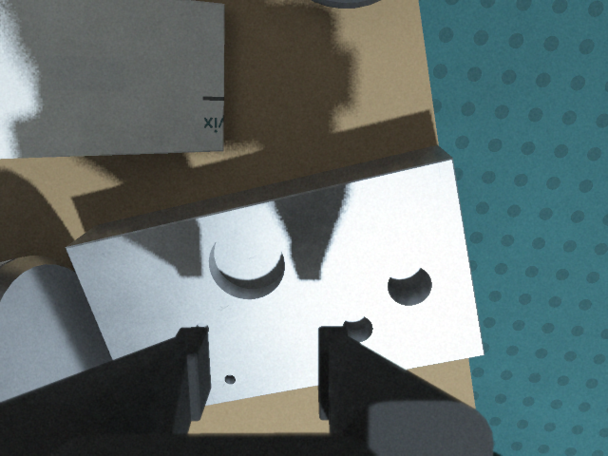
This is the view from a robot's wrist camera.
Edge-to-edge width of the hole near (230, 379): 4 millimeters
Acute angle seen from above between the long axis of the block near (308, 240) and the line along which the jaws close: 13 degrees
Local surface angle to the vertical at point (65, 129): 59 degrees
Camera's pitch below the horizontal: 71 degrees
